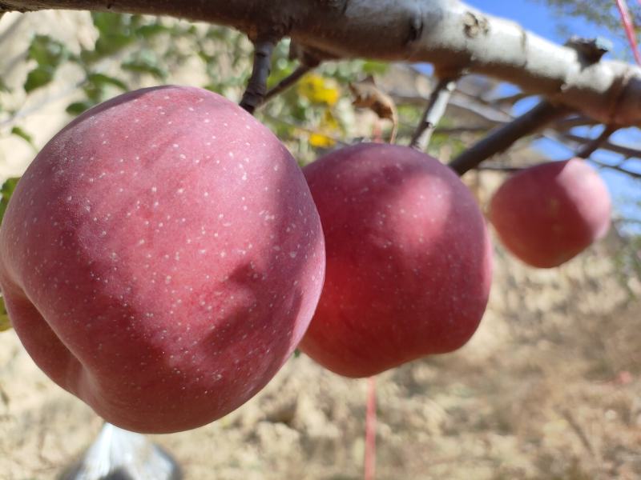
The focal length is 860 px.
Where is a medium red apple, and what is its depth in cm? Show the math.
Position in the image: (395, 259)
Edge pixels: (392, 366), (397, 147)
Apparent size = √((397 - 392)² + (366 - 147)²) = 219 px
Physical size ≈ 7.6 cm
Distance from the camera = focal length · physical size / apparent size = 860 · 7.6 / 219 = 29.8 cm
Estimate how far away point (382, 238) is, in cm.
29.2
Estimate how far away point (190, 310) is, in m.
0.241
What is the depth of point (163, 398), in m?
0.248
